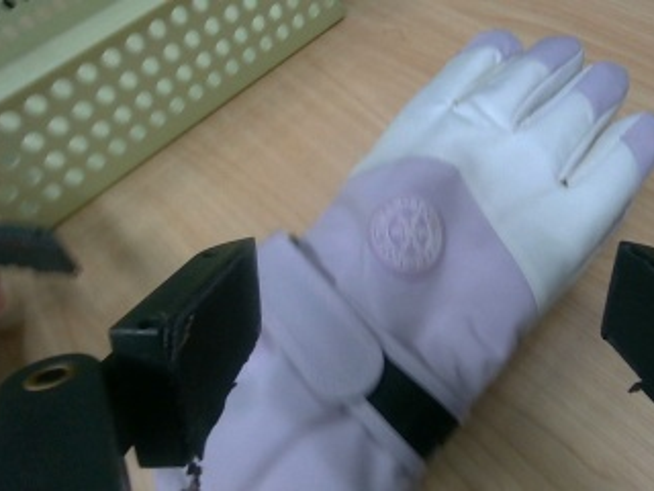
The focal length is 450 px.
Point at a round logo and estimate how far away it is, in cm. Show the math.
Position in the image: (405, 221)
Edge pixels: (406, 197), (406, 273)
Span in the image = 273 - 197 = 76 px
Real span ~ 2.8 cm
Depth = focal length * real span / span in the image = 450 * 2.8 / 76 = 16.6 cm
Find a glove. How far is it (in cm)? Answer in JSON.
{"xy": [462, 230], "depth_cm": 16.5}
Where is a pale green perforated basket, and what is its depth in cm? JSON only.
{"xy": [90, 76], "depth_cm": 23.6}
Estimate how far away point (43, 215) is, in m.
0.27
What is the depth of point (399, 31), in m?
0.33
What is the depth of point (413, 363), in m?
0.15
